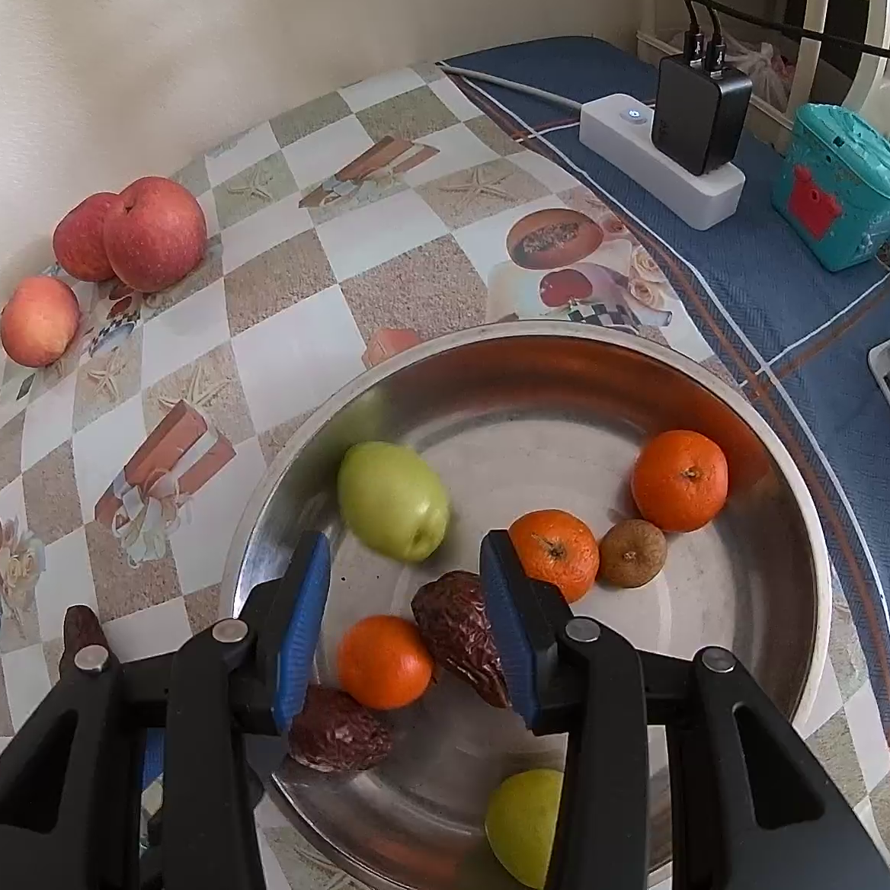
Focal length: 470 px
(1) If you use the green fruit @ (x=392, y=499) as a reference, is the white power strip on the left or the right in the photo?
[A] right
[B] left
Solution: A
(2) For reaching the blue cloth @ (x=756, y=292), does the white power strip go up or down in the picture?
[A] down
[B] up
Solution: A
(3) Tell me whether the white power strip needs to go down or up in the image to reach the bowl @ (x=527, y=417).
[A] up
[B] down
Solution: B
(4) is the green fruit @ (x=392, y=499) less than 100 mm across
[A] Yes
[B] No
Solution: A
